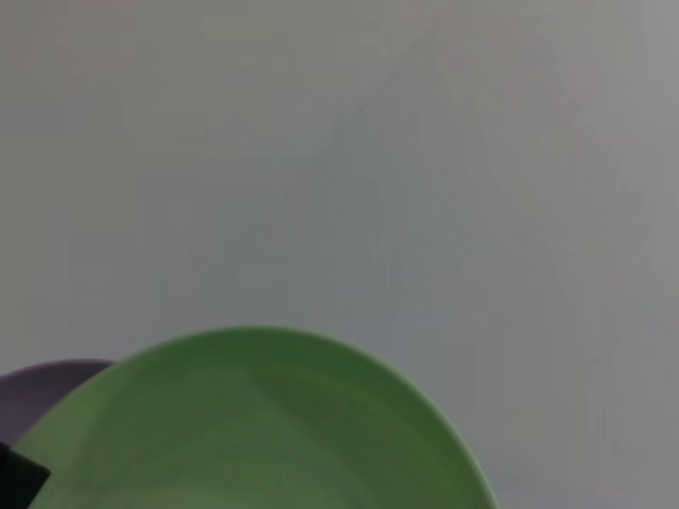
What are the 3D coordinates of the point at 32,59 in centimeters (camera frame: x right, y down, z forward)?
(-31.1, -19.4, 64.2)

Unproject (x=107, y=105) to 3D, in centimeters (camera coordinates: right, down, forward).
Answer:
(-23.2, -14.7, 63.0)

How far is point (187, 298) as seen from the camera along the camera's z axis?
0.576 m

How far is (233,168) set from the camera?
61.5 centimetres

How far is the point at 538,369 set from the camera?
53.5 centimetres

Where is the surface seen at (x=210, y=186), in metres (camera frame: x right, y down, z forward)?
(-0.129, -0.066, 0.610)

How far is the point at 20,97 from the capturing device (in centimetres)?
63.1

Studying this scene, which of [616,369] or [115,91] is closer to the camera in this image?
[616,369]

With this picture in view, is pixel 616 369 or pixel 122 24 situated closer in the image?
pixel 616 369

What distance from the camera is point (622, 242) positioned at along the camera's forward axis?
570 millimetres

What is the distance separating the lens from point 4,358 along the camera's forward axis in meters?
0.561

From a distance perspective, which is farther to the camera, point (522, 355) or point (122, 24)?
point (122, 24)

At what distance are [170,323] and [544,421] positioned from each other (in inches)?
12.86

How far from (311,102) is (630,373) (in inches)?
14.89

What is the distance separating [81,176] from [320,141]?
229 mm

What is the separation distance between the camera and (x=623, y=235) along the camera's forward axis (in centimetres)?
57.2

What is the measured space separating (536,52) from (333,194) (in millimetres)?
244

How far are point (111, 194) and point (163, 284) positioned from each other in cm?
10.3

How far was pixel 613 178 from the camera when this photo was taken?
590 mm

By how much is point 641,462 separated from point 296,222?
0.348 meters

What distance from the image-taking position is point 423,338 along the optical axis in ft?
1.820
